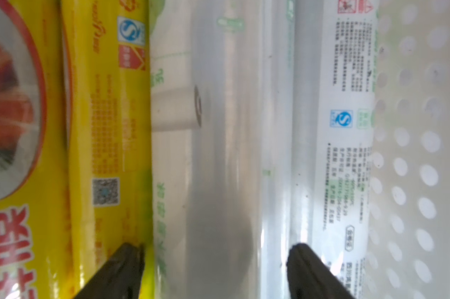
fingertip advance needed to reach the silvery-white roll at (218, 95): 0.019 m
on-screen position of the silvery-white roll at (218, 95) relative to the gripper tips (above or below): Above
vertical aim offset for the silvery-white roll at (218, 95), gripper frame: Up by 0.057 m
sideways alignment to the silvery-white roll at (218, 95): Right by 0.001 m
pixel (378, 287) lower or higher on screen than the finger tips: Lower
